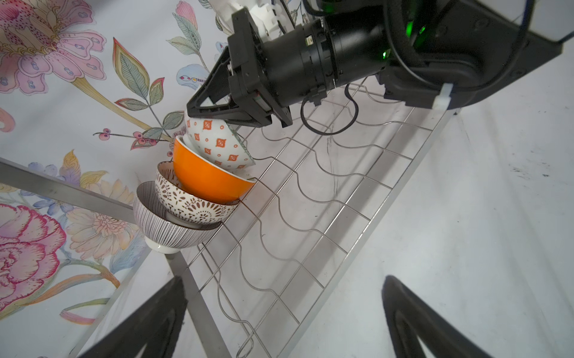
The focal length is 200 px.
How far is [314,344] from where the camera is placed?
210mm

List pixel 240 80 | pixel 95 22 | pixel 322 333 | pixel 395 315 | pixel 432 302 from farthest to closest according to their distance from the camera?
pixel 95 22
pixel 322 333
pixel 432 302
pixel 240 80
pixel 395 315

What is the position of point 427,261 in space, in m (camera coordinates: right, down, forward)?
(0.144, 0.082, 0.202)

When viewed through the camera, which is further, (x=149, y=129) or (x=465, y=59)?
(x=149, y=129)

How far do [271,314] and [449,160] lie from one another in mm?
270

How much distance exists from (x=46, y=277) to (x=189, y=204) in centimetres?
32.5

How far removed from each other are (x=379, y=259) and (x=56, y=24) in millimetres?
494

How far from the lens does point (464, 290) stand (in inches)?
7.14

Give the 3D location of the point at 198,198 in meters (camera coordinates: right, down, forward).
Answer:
(-0.097, 0.026, 0.227)

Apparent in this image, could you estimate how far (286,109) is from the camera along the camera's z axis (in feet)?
0.71

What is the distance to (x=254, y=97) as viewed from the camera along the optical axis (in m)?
0.17

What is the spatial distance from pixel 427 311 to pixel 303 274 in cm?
19.2

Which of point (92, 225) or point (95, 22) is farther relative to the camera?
point (92, 225)

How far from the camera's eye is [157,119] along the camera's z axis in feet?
1.26

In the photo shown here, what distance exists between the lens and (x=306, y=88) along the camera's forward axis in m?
0.18

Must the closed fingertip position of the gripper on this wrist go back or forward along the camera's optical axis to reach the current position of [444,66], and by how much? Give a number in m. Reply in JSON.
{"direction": "forward", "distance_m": 0.029}

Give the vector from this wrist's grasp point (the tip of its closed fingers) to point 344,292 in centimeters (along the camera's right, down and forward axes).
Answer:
(6.7, 7.0, 12.5)

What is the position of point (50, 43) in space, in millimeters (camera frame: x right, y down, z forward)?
(-313, -163, 268)

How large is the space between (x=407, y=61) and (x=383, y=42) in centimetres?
3.5

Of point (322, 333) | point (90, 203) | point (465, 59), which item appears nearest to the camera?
point (465, 59)

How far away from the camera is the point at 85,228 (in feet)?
1.14

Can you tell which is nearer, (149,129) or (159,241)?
(159,241)

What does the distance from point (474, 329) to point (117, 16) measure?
21.97 inches

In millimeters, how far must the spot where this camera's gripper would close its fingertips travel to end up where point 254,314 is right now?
195

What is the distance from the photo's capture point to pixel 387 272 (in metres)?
0.21

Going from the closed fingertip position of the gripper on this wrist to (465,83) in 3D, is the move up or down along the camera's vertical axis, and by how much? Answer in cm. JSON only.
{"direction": "up", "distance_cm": 10.2}

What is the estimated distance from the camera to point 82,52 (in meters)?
0.29
